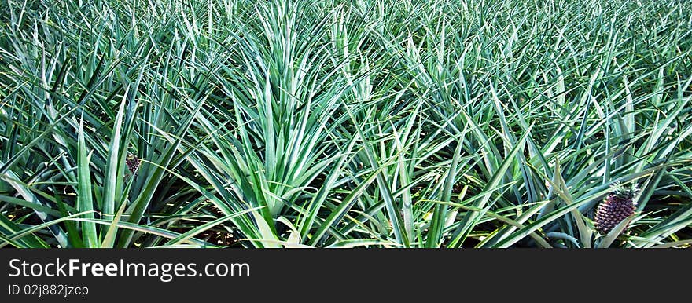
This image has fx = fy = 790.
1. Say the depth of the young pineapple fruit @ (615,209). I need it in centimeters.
207.9 cm
